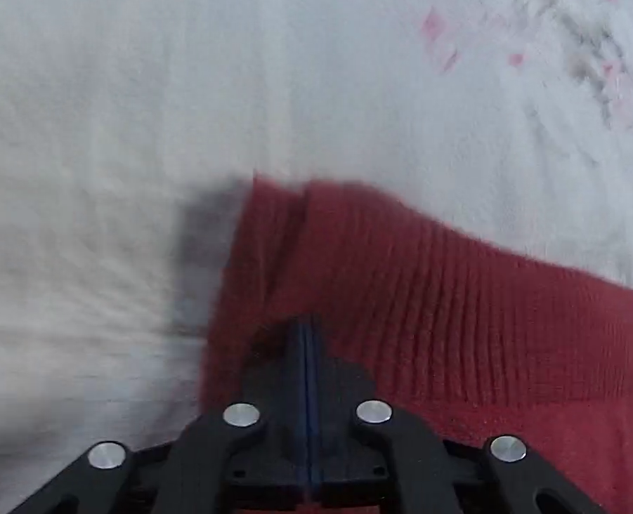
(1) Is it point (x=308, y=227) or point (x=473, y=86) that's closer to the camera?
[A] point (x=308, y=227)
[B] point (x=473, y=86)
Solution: A
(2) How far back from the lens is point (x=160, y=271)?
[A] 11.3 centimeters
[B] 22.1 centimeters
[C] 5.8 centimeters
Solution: A
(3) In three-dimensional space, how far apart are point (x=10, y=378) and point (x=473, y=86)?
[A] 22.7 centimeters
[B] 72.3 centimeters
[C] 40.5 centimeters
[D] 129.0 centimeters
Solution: A
